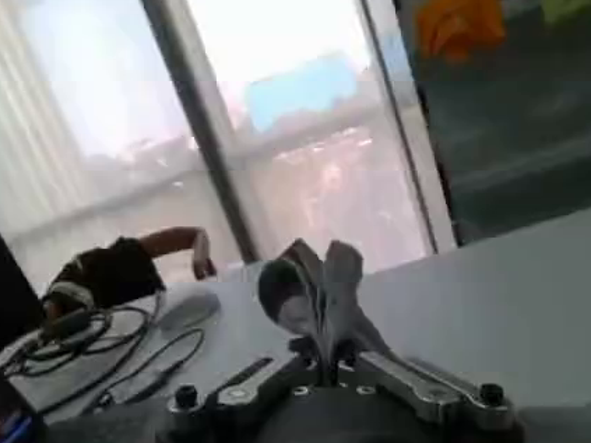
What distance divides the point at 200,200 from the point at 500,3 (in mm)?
1268

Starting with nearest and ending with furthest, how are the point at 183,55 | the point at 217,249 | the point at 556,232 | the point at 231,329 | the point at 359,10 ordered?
the point at 556,232 → the point at 231,329 → the point at 359,10 → the point at 183,55 → the point at 217,249

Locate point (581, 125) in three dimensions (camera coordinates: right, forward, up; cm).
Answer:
(75.3, 120.9, 25.3)

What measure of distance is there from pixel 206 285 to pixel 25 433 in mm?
419

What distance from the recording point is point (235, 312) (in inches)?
27.00

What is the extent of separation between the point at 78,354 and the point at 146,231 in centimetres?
129.4

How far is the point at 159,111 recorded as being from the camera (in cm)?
181.2

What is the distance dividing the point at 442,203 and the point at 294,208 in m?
0.852

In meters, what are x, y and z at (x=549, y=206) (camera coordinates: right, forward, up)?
(0.809, 1.461, 0.048)

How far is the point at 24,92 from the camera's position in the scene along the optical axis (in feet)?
6.106

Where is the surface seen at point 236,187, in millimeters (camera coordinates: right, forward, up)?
(-233, 1838, 132)

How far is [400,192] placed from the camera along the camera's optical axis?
173.5cm

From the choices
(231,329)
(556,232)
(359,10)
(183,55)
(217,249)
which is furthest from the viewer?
(217,249)

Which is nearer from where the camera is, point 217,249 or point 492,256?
point 492,256

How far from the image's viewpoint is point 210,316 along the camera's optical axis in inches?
27.65

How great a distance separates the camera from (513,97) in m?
1.418

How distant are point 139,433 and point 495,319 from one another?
14.26 inches

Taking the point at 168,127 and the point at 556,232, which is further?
the point at 168,127

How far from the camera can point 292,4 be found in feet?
5.279

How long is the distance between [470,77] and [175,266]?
133.3cm

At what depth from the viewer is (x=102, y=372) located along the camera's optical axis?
2.114 feet

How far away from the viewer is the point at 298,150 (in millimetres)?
1754

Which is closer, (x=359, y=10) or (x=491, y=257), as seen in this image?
(x=491, y=257)
